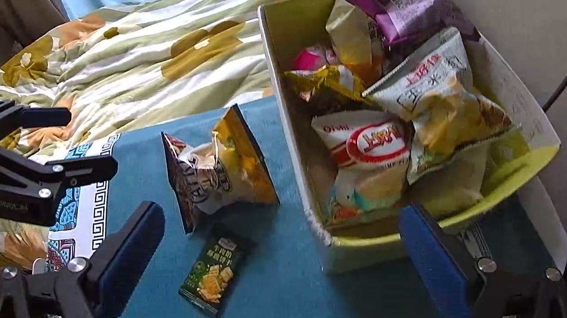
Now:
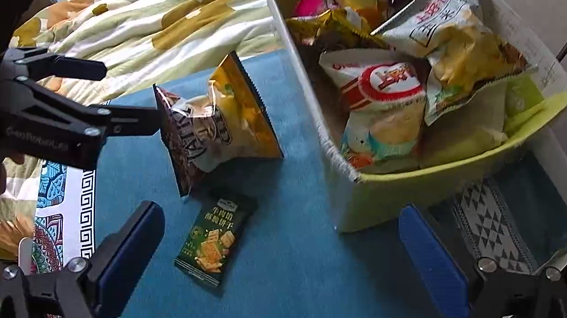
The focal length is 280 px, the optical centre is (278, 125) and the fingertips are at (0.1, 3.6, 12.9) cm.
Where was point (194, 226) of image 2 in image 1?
[197, 261]
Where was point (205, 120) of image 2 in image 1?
[208, 171]
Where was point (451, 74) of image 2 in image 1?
[432, 140]
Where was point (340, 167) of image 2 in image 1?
[317, 233]
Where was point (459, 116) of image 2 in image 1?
[440, 175]
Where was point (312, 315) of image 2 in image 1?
out of view
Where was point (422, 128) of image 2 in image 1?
[404, 185]
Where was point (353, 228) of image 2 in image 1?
[339, 270]
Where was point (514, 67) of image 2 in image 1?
[497, 129]
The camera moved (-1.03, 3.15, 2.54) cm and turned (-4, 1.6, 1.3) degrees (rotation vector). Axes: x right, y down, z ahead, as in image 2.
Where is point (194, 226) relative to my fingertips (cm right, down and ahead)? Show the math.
In image 1: (197, 261)
Lens distortion: too large to triangulate
Estimated depth: about 24.9 cm
Right of the camera: about -8.1 cm
Down from the camera: about 9.8 cm
Offset = (right, down, depth) - fingertips = (-8.1, 9.8, 24.9) - (0.1, 3.6, 12.9) = (-8.2, 6.2, 12.0) cm
Would the fingertips close on that exact spot? no
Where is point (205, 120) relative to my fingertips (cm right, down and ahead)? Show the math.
In image 1: (208, 171)
Lens distortion: small
With the camera's turn undone = (208, 171) rotated by (4, -1.6, -1.3) degrees = (201, 153)
Disparity in y = 153 - 120 = 33 px
Pixels from centre = 153 - 125 = 28 px
Depth = (focal length * move down - pixels from centre * move ahead) / disparity = (280 * 3.15 - 28 * 2.54) / 33 = (882 - 71.12) / 33 = 810.88 / 33 = 24.6 cm
Right of the camera: about -6.6 cm
Down from the camera: about -0.5 cm
Offset = (right, down, depth) - fingertips = (-6.6, -0.5, 24.6) - (0.1, 3.6, 12.9) = (-6.7, -4.1, 11.7) cm
Would the fingertips close on that exact spot? no
